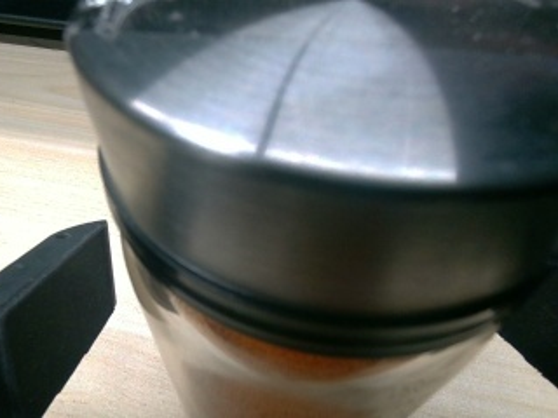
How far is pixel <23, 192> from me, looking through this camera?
248 mm
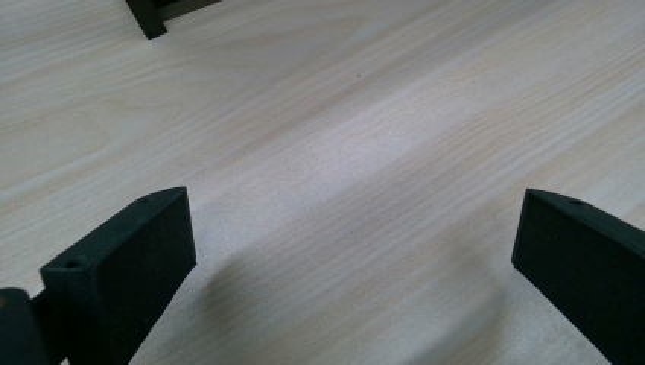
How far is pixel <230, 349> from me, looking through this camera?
128 mm
